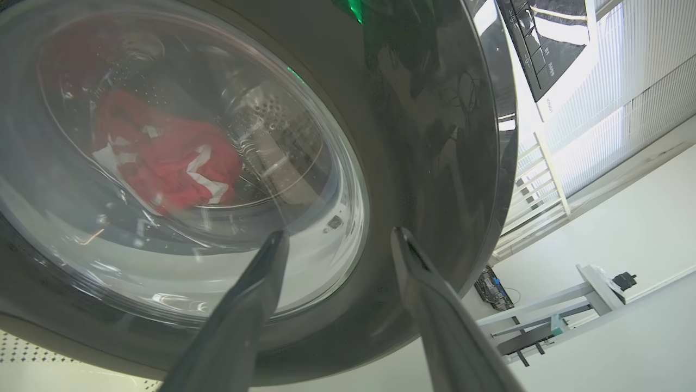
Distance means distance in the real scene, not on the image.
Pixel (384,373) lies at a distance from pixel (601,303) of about 114.0 centimeters.
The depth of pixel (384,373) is 87.8 centimeters.
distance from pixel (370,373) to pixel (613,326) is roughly 102.5 centimeters
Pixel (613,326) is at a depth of 101.2 centimeters.
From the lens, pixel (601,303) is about 119.8 centimeters away.
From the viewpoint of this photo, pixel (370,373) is 84.5 centimeters away.
